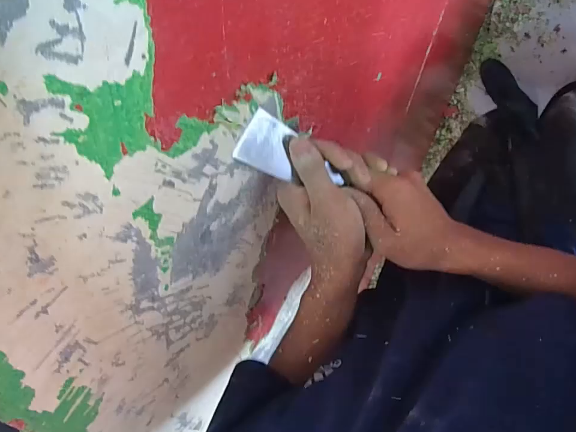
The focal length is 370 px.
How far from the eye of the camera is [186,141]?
213 mm

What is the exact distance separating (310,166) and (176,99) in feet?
0.400

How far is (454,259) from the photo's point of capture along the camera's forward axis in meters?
0.289

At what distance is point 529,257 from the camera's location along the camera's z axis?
28.6 centimetres

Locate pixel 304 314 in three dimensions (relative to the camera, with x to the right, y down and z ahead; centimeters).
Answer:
(1.5, 9.2, 33.8)

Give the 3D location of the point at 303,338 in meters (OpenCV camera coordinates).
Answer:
(0.013, 0.123, 0.359)

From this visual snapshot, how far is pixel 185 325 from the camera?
31.7 cm

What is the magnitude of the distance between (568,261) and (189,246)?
0.343 metres

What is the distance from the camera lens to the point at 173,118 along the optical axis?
7.64 inches

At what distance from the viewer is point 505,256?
288mm

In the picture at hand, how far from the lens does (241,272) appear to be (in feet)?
1.243

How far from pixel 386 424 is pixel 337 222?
0.492 feet

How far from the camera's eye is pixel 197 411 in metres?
0.437

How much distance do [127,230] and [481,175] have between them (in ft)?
1.519

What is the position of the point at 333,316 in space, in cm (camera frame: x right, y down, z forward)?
(4.1, 9.4, 33.5)

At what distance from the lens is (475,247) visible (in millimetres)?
291
